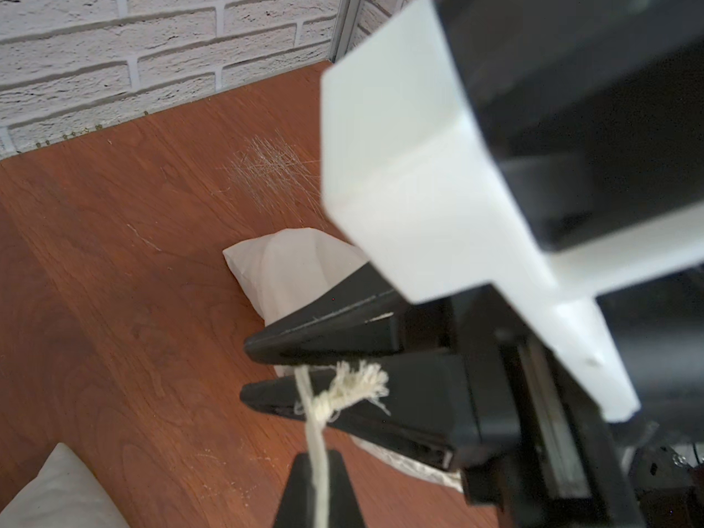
At what distance from the camera does the spot at pixel 78,376 appear?
=> 12.7 inches
Which of the spot at pixel 325,54 or the spot at pixel 98,359 is the shorter distance from the camera?
=> The spot at pixel 98,359
Which of these two is further from the camera: the spot at pixel 160,422, the spot at pixel 44,508?
=> The spot at pixel 160,422
What's nearer the camera in this picture, the spot at pixel 320,409 or the spot at pixel 196,466?
=> The spot at pixel 320,409
how far away is the spot at pixel 44,508 from the spot at pixel 98,359
=> 5.1 inches
